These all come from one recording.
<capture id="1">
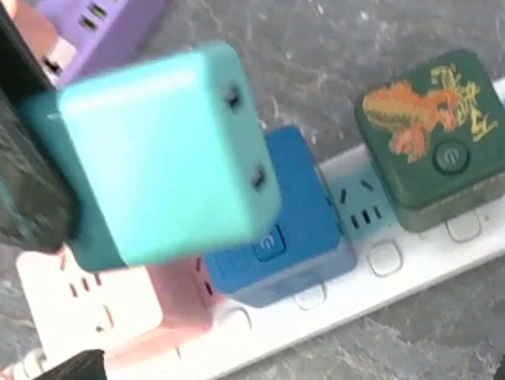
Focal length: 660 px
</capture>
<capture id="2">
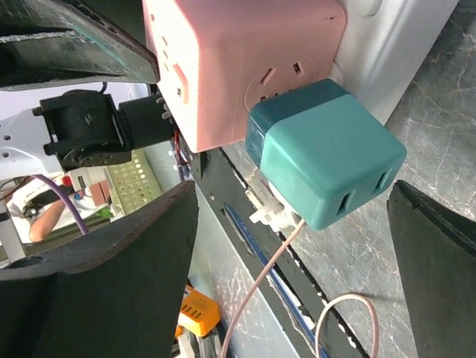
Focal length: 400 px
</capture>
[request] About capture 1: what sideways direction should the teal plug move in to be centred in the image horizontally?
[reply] right
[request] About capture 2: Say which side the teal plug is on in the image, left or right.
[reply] right
